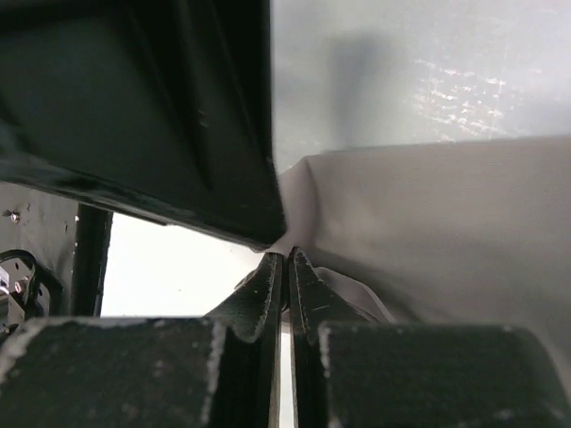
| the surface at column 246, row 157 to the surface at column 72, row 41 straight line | 4.7 centimetres |
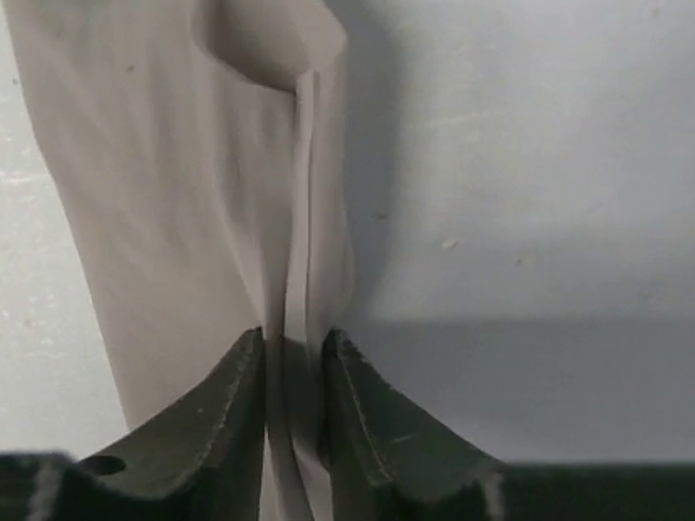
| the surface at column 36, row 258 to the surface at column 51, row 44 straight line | 6.0 centimetres |
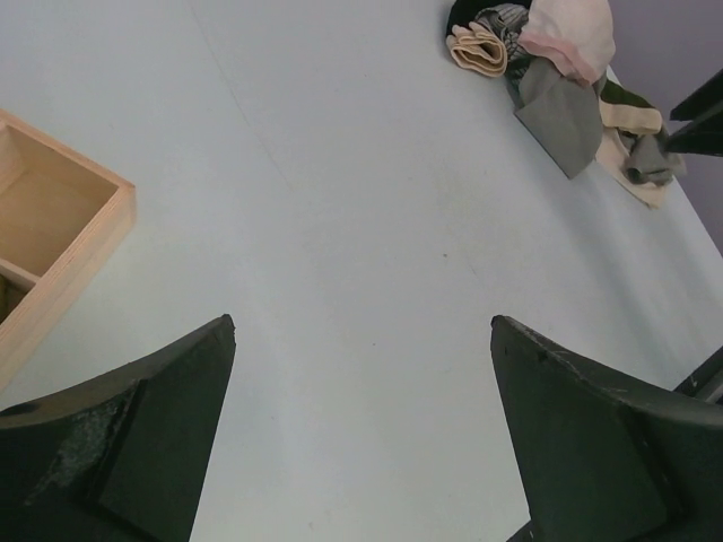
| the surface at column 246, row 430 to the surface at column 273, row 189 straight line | 19.6 centimetres |
